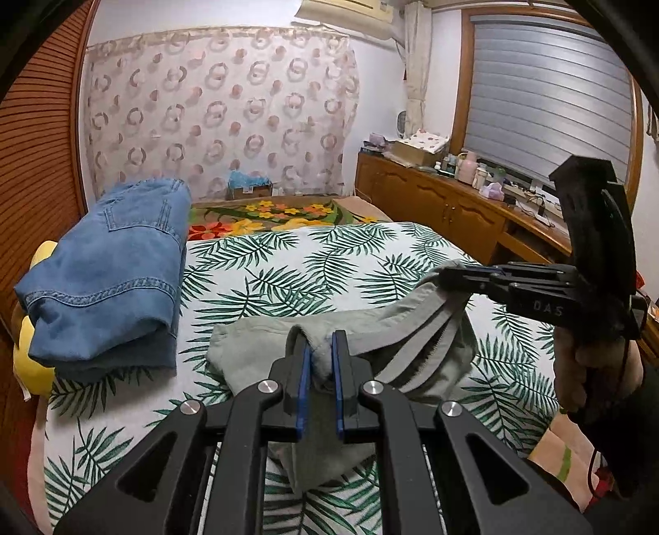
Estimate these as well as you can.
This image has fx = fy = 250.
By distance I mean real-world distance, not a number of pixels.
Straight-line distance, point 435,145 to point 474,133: 1.2 feet.
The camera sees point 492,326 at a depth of 0.9 feet.
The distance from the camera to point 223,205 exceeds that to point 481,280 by 3.5 feet.
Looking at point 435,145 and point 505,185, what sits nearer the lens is point 505,185.
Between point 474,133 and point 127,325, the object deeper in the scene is point 474,133.
